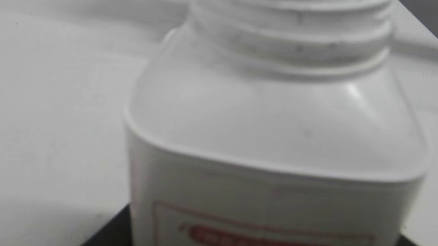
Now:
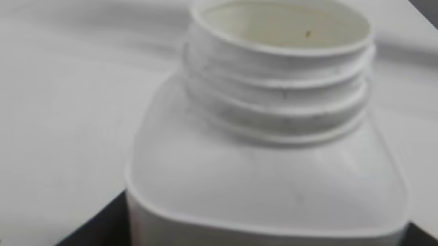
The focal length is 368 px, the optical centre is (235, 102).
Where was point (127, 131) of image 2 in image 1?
[108, 112]
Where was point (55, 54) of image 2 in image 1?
[33, 35]
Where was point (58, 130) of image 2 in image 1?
[33, 110]
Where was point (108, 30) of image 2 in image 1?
[89, 13]
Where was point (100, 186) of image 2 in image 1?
[78, 166]
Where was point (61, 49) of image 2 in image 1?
[39, 30]
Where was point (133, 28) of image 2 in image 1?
[116, 12]
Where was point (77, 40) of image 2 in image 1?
[56, 22]
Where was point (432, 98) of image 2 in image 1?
[418, 87]
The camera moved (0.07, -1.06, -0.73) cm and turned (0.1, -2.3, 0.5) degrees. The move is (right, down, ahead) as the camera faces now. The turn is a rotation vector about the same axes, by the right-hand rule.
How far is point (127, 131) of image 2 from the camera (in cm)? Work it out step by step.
In image 1: (108, 112)
Lens distortion: small
With the camera's turn undone = (108, 112) rotated by (-0.1, 2.3, -0.5) degrees = (124, 114)
Disparity in y = 114 - 131 = -17 px
Pixels from centre = 114 - 102 = 12 px
Depth = (focal length × move down - pixels from centre × move ahead) / disparity = (368 × (-1.06) - 12 × (-0.73)) / (-17) = (-390.08 - (-8.76)) / (-17) = -381.32 / (-17) = 22.4 cm
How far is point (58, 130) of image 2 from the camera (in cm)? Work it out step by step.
In image 1: (33, 110)
Lens distortion: small
With the camera's turn undone = (33, 110) rotated by (-0.1, 2.3, -0.5) degrees = (52, 112)
Disparity in y = 112 - 130 = -18 px
Pixels from centre = 112 - 102 = 10 px
Depth = (focal length × move down - pixels from centre × move ahead) / disparity = (368 × (-1.06) - 10 × (-0.73)) / (-18) = (-390.08 - (-7.3)) / (-18) = -382.78 / (-18) = 21.3 cm
